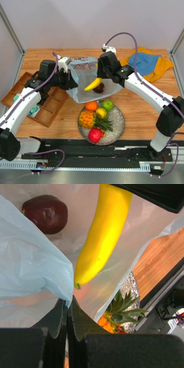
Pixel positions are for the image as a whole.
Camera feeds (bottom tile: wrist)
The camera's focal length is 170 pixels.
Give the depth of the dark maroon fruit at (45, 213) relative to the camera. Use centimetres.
29.0 cm
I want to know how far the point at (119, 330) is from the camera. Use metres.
0.361 m
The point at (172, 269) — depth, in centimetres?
61.8 cm
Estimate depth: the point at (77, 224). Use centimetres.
36.2 cm
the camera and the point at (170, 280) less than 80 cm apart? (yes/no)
yes
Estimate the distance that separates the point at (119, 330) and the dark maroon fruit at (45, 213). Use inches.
10.9 in
